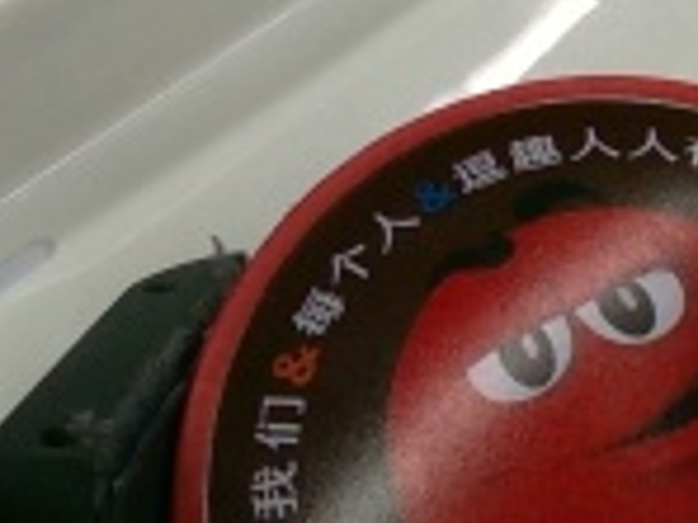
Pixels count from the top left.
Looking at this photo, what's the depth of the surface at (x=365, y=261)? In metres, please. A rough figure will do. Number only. 0.08
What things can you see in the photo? A round item with a cartoon face, a dark gripper-like part, and a pale surface
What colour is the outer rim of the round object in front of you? Red
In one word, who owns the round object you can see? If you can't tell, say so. Unknown
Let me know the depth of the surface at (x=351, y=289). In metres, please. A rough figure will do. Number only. 0.08
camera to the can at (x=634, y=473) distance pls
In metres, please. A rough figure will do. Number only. 0.07
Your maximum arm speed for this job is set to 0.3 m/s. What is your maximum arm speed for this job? 0.3 m/s
